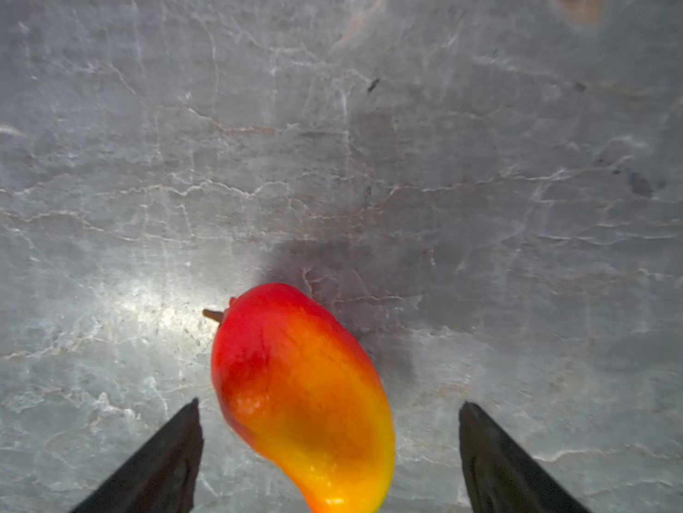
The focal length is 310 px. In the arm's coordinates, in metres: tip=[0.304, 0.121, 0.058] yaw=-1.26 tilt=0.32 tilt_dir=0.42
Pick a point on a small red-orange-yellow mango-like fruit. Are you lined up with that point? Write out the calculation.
Small red-orange-yellow mango-like fruit: at (301, 396)
Spot straight below the gripper: (326, 422)
Gap right in the picture ≈ -0.008 m
Gap up in the picture ≈ 0.008 m
Picture right, in the arm's axes = (cos(yaw), sin(yaw)) = (cos(-1.26), sin(-1.26)) = (0.306, -0.952)
Picture up, in the arm's axes = (-sin(yaw), cos(yaw)) = (0.952, 0.306)
Move = gap right * picture right + gap up * picture up = -0.008 * (0.306, -0.952) + 0.008 * (0.952, 0.306) = (0.005, 0.010) m
New position = tip + move = (0.304, 0.121) + (0.005, 0.010) = (0.309, 0.131) m
Length of the move = sqrt(0.005^2 + 0.010^2) = 0.011 m
Lined up (within 0.02 m)? 0.011 < 0.02, so yes
